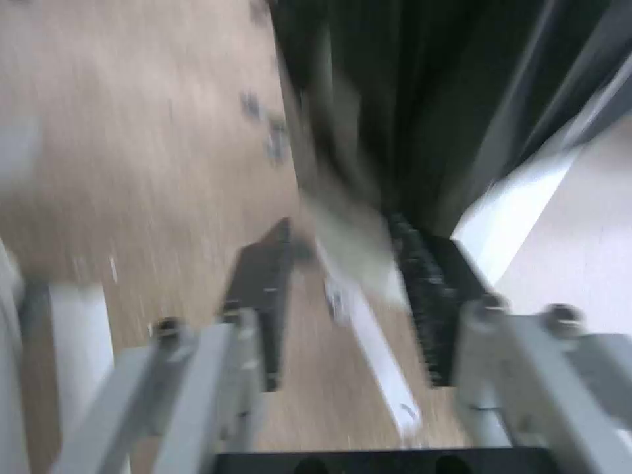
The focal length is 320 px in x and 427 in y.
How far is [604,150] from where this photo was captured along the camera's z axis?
41.2 cm

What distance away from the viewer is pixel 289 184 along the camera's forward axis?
63.5 cm
